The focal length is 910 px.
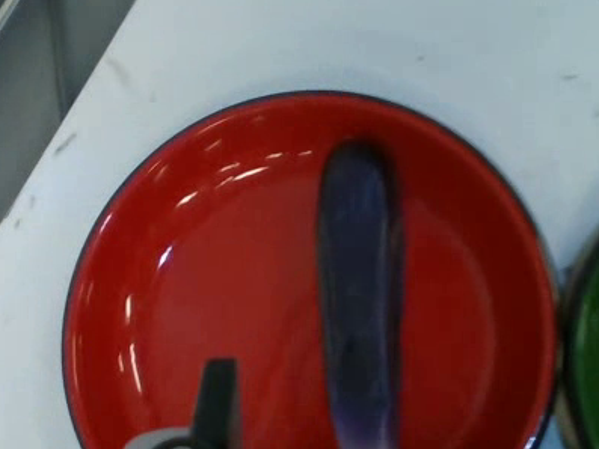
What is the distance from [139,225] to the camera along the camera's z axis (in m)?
0.49

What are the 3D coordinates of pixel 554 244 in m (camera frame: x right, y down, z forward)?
(0.125, 0.010, 0.455)

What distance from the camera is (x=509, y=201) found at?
0.43 m

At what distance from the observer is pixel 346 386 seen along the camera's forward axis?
1.379ft

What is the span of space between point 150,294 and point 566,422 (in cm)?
22.0

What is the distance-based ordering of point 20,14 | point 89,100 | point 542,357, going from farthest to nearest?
point 20,14 > point 89,100 > point 542,357

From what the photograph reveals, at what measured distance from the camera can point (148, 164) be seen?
481mm

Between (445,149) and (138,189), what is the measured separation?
16.1 centimetres

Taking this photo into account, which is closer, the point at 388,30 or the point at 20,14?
the point at 388,30

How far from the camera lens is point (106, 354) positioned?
475 millimetres

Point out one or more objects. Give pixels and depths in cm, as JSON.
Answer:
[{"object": "eggplant", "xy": [361, 285], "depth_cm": 43.3}, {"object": "red plate", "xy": [193, 285], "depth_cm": 49.0}]

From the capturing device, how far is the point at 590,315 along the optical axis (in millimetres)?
416

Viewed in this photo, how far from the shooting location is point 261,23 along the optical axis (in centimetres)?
53.4

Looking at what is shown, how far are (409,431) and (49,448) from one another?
19.1cm

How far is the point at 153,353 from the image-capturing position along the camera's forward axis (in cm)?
48.3

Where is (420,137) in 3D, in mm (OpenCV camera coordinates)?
(60, -44, 459)

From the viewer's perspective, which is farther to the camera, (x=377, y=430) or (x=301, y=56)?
(x=301, y=56)

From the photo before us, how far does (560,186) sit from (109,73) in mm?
270
